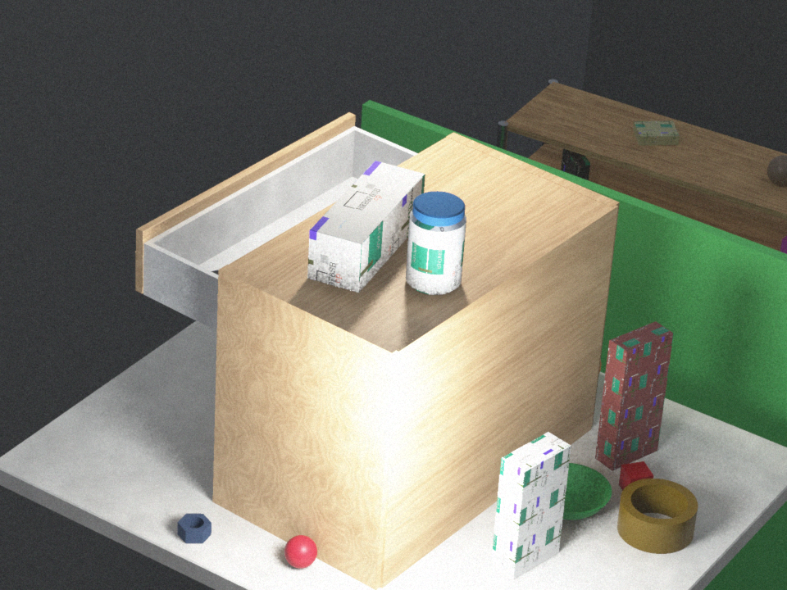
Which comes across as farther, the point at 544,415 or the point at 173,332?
the point at 173,332

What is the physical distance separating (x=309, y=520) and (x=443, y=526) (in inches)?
7.13

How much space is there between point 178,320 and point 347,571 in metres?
2.18

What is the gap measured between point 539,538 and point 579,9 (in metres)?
3.65

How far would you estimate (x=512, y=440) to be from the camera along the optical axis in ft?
11.38

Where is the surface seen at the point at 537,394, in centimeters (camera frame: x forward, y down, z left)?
(347.8, 13.4, -19.3)

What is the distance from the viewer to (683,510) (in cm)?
346.5

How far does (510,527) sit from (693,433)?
0.45 m

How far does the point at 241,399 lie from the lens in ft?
10.96

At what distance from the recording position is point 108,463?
352.3cm

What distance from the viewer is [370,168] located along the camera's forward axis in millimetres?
3362

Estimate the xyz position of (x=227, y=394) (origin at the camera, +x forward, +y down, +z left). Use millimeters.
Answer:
(3354, 129, 215)

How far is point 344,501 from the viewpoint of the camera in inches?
129.64

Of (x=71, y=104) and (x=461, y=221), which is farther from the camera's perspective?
(x=71, y=104)

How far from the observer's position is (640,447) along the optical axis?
3591 millimetres

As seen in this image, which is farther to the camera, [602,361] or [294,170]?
[602,361]

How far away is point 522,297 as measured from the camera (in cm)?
333.8
